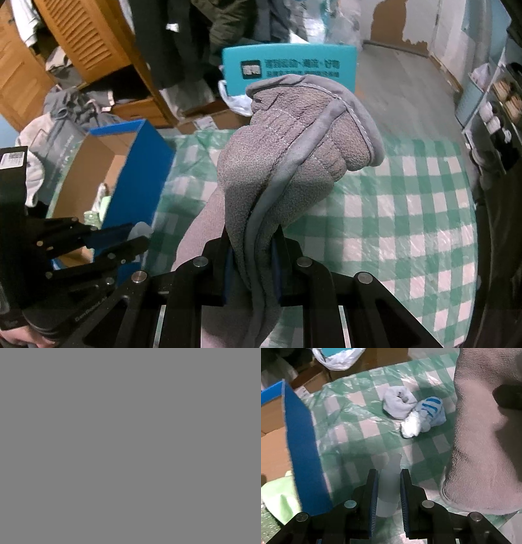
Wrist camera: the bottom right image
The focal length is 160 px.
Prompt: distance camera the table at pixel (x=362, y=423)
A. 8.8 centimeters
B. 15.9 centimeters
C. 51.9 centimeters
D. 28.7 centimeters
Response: D

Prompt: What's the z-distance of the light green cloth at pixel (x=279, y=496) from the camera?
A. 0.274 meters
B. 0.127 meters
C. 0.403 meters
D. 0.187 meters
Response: D

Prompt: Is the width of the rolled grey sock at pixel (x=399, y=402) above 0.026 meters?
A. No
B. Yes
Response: B

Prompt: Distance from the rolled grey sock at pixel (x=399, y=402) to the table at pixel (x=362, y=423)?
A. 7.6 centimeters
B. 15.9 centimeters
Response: A

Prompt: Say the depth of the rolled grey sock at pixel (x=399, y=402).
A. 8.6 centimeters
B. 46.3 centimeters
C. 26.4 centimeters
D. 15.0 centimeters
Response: C

